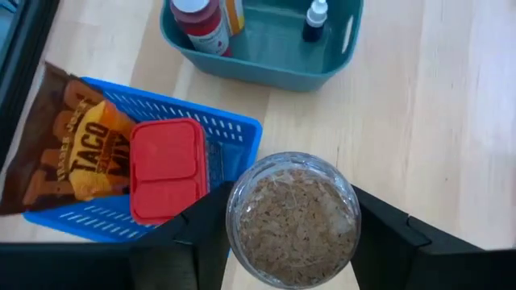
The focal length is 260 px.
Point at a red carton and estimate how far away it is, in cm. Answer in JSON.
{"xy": [165, 168], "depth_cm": 16.5}
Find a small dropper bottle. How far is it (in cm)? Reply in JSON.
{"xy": [316, 20], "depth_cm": 23.1}
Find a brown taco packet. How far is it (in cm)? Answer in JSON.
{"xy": [76, 153], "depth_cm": 15.7}
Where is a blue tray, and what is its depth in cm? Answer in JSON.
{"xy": [230, 129], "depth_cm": 21.3}
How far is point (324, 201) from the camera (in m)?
0.071
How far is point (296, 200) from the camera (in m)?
0.071
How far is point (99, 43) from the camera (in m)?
0.269
